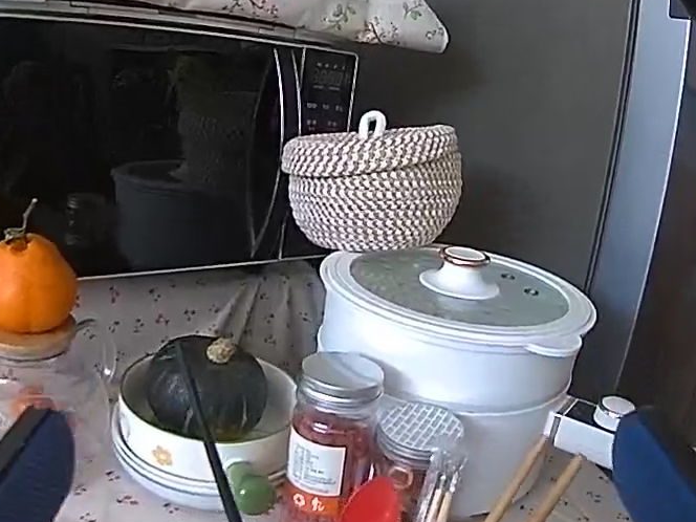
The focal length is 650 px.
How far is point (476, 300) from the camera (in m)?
0.509
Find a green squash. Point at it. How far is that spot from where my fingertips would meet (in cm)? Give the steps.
Where the fingertips would meet: pixel (339, 398), depth ≈ 13.1 cm
Green squash: pixel (232, 383), depth ≈ 48.3 cm
Forward = object depth - fingertip depth = 48.3 - 13.1 = 35.2 cm
Right of the fingertips ≈ -8.3 cm
Down from the fingertips ≈ 8.3 cm
Straight-line distance = √(forward² + right² + down²) = √(35.2² + (-8.3)² + 8.3²) = 37.1 cm
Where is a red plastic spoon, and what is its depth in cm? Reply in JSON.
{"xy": [371, 520], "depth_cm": 27.4}
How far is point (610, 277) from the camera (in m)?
0.681
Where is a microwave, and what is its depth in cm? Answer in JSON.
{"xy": [145, 127], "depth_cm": 58.3}
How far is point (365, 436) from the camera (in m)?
0.421
